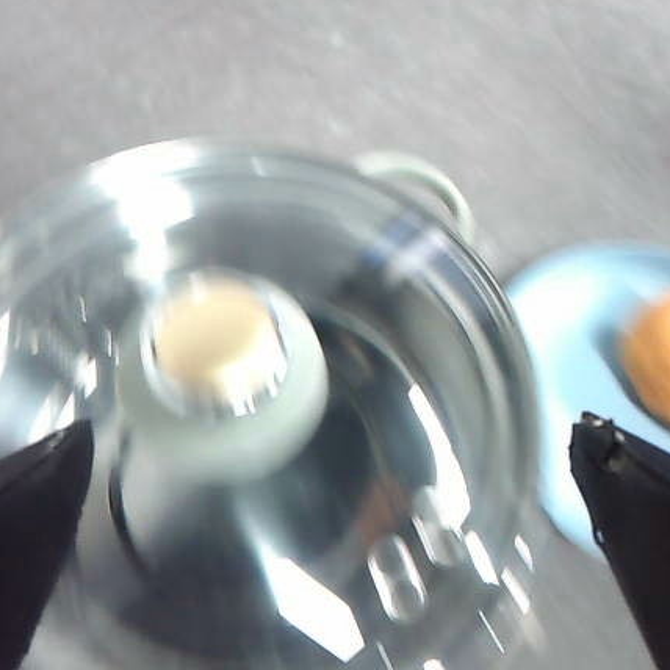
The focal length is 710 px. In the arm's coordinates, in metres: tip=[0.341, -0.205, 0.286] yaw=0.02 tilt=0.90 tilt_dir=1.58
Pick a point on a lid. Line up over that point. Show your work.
Lid: at (290, 356)
Spot straight below the gripper: (332, 622)
Gap right in the picture ≈ -0.015 m
Gap up in the picture ≈ 0.063 m
Picture right, in the arm's axes = (cos(yaw), sin(yaw)) = (cos(0.02), sin(0.02)) = (1.000, 0.020)
Picture up, in the arm's axes = (-sin(yaw), cos(yaw)) = (-0.020, 1.000)
Move = gap right * picture right + gap up * picture up = -0.015 * (1.000, 0.020) + 0.063 * (-0.020, 1.000) = (-0.016, 0.063) m
New position = tip + move = (0.341, -0.205) + (-0.016, 0.063) = (0.325, -0.142) m
Distance to move = sqrt((-0.016)^2 + 0.063^2) = 0.065 m
Lined up before the move (within 0.02 m)? 0.065 >= 0.02, so no
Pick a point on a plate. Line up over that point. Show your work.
Plate: at (579, 295)
Spot straight below the gripper: (332, 622)
Gap right in the picture ≈ 0.158 m
Gap up in the picture ≈ 0.188 m
Picture right, in the arm's axes = (cos(yaw), sin(yaw)) = (cos(0.02), sin(0.02)) = (1.000, 0.020)
Picture up, in the arm's axes = (-sin(yaw), cos(yaw)) = (-0.020, 1.000)
Move = gap right * picture right + gap up * picture up = 0.158 * (1.000, 0.020) + 0.188 * (-0.020, 1.000) = (0.154, 0.191) m
New position = tip + move = (0.341, -0.205) + (0.154, 0.191) = (0.495, -0.014) m
Distance to move = sqrt(0.154^2 + 0.191^2) = 0.245 m
Lined up before the move (within 0.02 m)? 0.245 >= 0.02, so no
